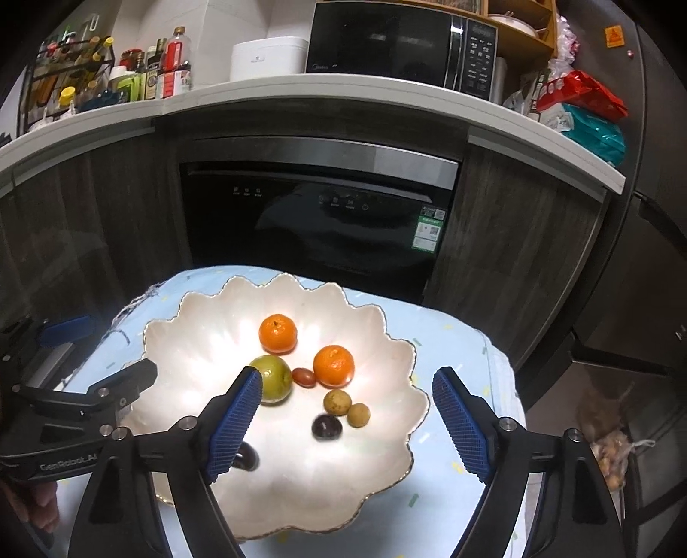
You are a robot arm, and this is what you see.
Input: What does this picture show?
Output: A kitchen scene with a scalloped bowl of assorted fruit on a cloth-covered surface, gripper jaws in the foreground, and a counter with a microwave and bottles behind.
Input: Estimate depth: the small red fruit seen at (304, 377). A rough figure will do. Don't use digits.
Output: Twenty-six centimetres.
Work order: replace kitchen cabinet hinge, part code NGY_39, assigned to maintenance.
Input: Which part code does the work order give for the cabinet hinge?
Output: The part code is NGY_39.
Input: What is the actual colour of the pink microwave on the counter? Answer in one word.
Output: Black
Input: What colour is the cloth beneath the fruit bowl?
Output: Light blue
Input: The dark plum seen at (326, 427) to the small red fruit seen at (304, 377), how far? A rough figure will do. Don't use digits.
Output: Six centimetres.
